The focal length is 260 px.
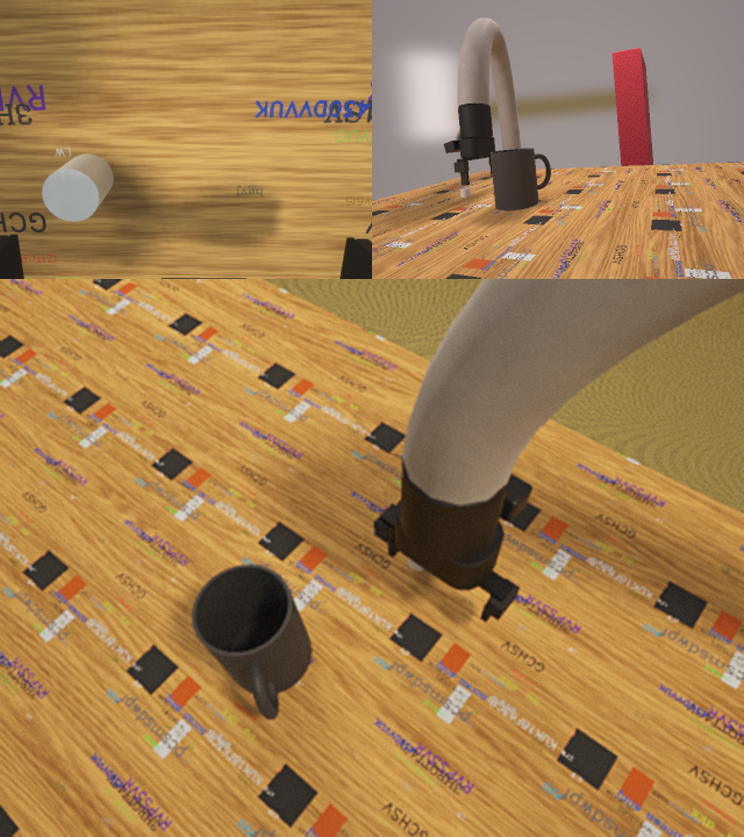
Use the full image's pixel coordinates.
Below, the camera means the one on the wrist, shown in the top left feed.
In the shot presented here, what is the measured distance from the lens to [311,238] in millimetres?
111

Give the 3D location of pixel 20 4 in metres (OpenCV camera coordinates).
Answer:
(-0.058, -0.047, 0.092)

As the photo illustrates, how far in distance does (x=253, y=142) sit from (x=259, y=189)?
2.0 cm

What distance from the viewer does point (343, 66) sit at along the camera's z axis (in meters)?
0.10

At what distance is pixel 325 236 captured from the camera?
0.11 meters

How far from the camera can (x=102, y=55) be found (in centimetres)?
9.5

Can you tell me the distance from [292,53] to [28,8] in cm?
9.4

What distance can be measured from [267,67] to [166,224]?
74 mm

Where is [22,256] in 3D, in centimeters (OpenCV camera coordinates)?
(-7.2, 5.2, 11.6)

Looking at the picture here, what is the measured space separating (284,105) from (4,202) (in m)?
0.12

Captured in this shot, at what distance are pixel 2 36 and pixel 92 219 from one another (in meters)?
0.08

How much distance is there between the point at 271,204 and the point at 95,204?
0.225 ft

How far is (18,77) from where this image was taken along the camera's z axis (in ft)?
0.32

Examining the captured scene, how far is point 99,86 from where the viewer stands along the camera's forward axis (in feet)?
0.32

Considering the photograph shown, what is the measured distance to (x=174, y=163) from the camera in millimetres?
104

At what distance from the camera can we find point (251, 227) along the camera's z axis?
0.11 meters

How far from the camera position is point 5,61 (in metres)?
0.10

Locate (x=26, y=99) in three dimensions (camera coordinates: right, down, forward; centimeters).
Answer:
(-6.1, -1.5, 9.9)
